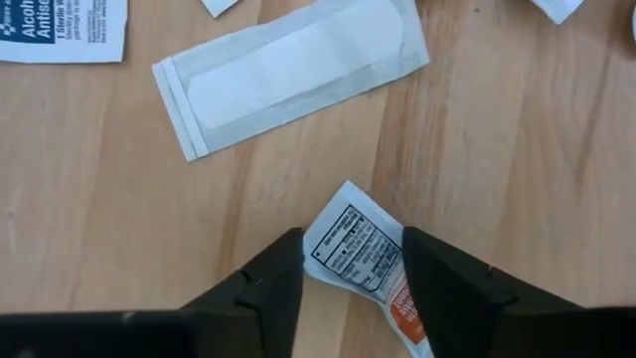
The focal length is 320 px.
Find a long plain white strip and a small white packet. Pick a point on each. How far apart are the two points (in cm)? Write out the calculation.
Long plain white strip: at (310, 58), depth ~ 9.8 cm
Small white packet: at (352, 243), depth ~ 10.1 cm
Offset across the image ~ 5.8 cm
Depth offset = 10.1 - 9.8 = 0.3 cm
Straight-line distance = sqrt(offset across the image**2 + depth offset**2) = sqrt(5.8**2 + 0.3**2) = 5.8 cm
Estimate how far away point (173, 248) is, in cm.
10.4
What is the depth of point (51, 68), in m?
0.099
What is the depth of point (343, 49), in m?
0.098
